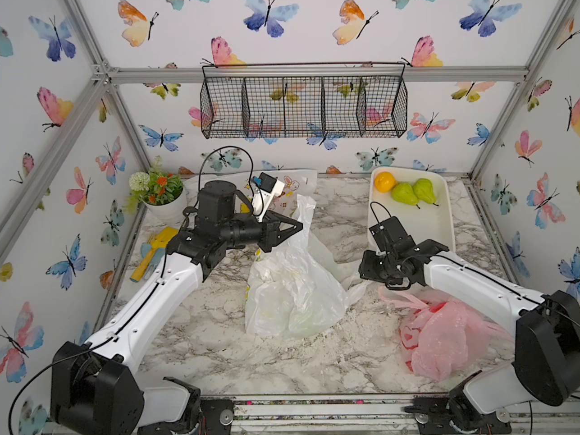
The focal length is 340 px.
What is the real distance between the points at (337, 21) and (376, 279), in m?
0.653
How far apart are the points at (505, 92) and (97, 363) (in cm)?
118.6
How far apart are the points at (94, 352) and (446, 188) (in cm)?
103.8
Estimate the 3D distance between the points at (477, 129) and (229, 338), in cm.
100.6
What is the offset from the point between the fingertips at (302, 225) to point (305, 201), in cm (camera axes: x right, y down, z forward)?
0.9, -5.1, 3.7
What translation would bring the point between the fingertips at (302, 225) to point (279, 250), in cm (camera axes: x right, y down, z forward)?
-5.0, 5.9, 2.7
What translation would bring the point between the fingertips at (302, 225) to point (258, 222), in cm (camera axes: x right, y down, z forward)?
-8.7, -0.8, -6.4
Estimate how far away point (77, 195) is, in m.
0.885
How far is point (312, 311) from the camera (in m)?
0.817
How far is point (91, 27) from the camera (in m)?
0.870
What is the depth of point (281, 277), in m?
0.867
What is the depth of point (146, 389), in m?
0.533
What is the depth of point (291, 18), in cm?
86.3
